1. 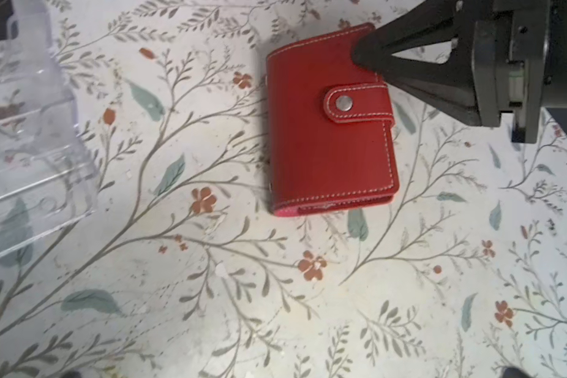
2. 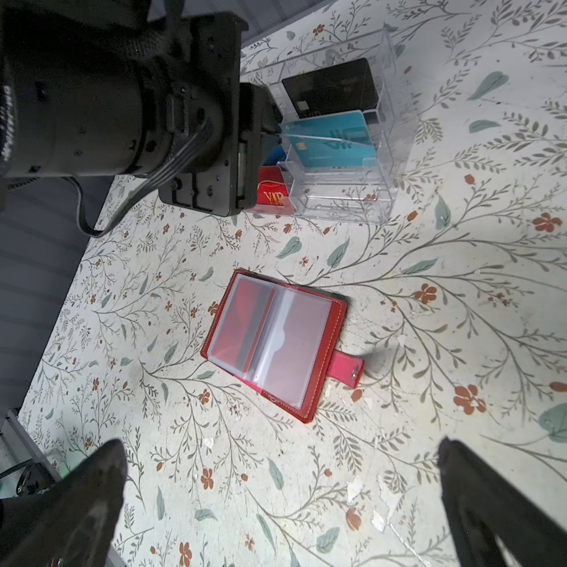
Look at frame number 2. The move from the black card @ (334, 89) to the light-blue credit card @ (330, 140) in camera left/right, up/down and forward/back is 0 mm left, 33 mm down and 19 mm forward.
